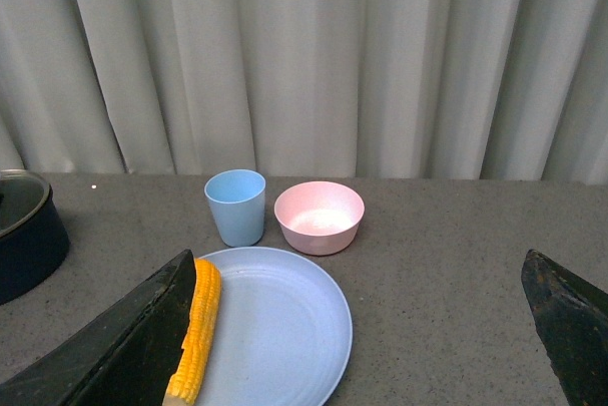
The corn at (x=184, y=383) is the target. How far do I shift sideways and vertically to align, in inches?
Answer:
left 4.7 and down 9.9
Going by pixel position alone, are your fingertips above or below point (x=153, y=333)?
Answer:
above
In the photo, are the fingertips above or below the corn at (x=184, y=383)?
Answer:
above
